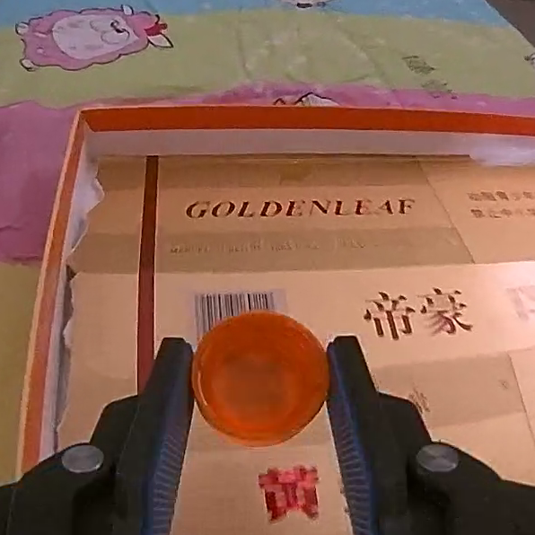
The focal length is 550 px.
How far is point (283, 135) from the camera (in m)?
0.291
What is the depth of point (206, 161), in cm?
29.1
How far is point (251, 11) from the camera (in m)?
0.437
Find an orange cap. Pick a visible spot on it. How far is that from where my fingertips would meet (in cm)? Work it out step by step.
Where the fingertips would meet: pixel (260, 352), depth: about 13.1 cm
Orange cap: pixel (260, 371), depth: about 11.5 cm
Ahead = object depth - fingertip depth = 11.5 - 13.1 = -1.6 cm
Right of the fingertips: about 0.0 cm
Down from the fingertips: about 0.0 cm
Total distance = sqrt(ahead^2 + right^2 + down^2) = sqrt((-1.6)^2 + 0.0^2 + 0.0^2) = 1.6 cm
